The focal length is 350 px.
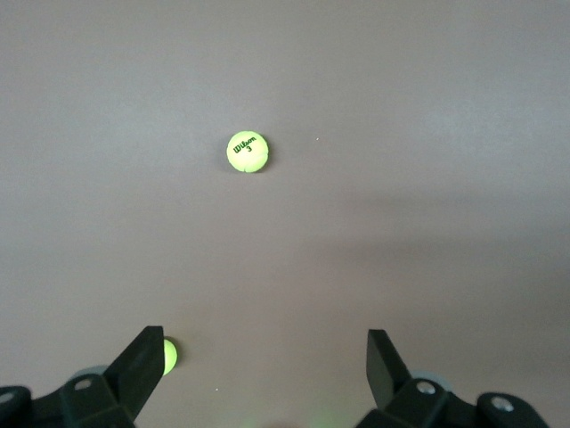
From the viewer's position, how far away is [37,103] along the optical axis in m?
0.603

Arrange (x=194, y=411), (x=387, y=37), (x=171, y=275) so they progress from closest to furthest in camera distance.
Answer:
1. (x=387, y=37)
2. (x=171, y=275)
3. (x=194, y=411)

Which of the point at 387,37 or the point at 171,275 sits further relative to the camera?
the point at 171,275

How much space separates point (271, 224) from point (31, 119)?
1.524 ft

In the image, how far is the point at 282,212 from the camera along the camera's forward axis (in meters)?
0.634

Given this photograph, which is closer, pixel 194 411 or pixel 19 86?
pixel 19 86

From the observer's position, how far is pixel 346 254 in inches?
25.43

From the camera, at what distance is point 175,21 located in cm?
57.9

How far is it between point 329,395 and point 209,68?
66.4 cm

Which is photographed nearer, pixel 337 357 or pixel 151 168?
pixel 151 168

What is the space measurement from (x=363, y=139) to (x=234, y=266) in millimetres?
331

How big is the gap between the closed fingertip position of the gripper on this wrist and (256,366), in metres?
0.574

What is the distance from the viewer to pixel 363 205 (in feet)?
2.068

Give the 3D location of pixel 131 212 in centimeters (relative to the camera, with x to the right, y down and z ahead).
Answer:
(-28.9, -1.0, 63.5)

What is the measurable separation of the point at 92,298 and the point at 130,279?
8.8cm

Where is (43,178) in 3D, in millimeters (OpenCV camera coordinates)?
(-447, -71, 625)

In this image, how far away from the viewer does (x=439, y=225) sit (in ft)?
2.085

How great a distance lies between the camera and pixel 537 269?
0.649 m

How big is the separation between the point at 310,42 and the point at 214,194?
312 mm

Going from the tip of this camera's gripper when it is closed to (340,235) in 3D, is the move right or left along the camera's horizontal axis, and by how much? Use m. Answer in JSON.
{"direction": "right", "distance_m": 0.108}

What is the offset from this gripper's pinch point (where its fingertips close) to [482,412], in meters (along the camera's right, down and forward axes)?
(0.066, -0.006, -0.065)

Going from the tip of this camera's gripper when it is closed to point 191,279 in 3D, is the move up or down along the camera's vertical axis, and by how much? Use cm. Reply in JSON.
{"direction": "down", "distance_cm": 5.5}

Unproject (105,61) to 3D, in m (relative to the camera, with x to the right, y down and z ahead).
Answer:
(-0.314, -0.270, 0.590)

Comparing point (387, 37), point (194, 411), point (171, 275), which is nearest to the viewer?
point (387, 37)

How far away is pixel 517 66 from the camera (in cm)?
58.7

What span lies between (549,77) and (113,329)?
0.924 m

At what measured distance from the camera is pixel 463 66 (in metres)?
0.588
